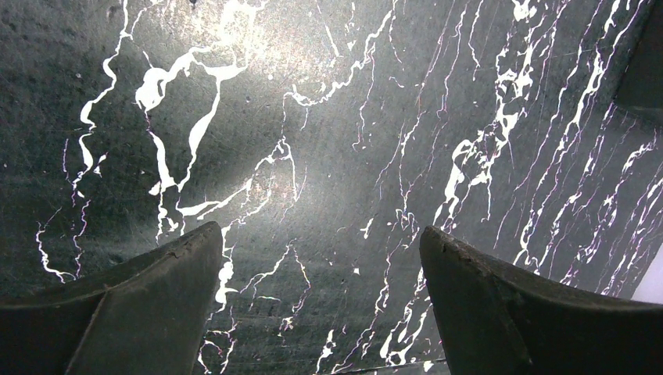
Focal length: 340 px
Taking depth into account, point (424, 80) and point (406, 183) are 2.8 in apart.
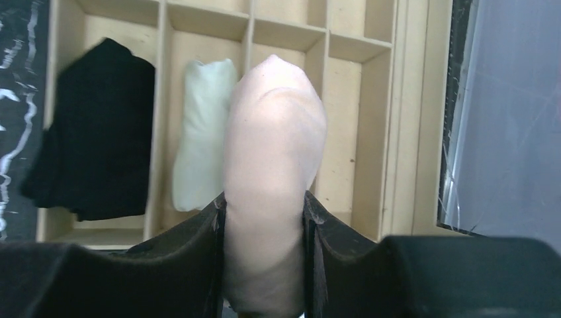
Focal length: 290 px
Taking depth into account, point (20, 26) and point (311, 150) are 9.0 in apart.
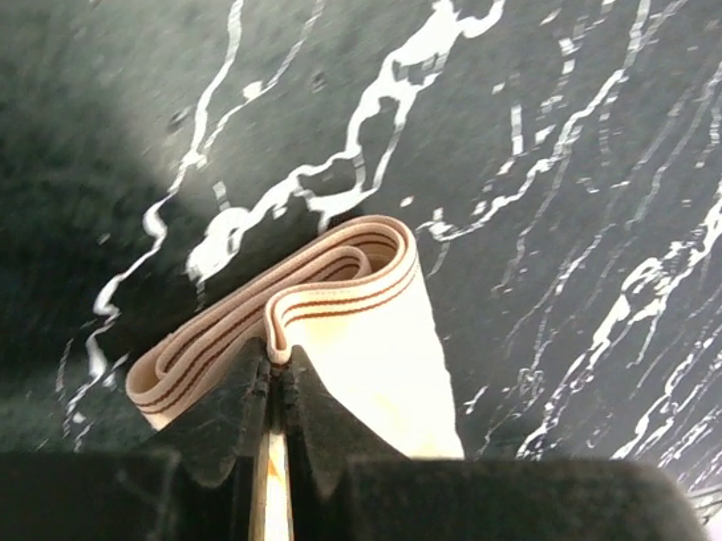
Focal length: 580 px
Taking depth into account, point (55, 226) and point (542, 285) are 7.3 in apart.
